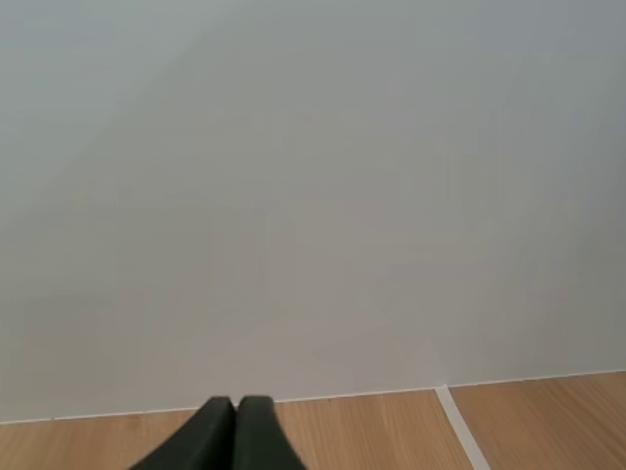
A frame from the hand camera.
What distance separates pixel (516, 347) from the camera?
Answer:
48.5 cm
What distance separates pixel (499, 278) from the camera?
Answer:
45.3 cm
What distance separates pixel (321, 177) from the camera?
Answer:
40.5 cm
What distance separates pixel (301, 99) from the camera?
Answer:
38.2 cm
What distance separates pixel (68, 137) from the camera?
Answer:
37.8 cm
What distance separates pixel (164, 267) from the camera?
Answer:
42.4 cm
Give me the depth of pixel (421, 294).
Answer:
45.4 cm
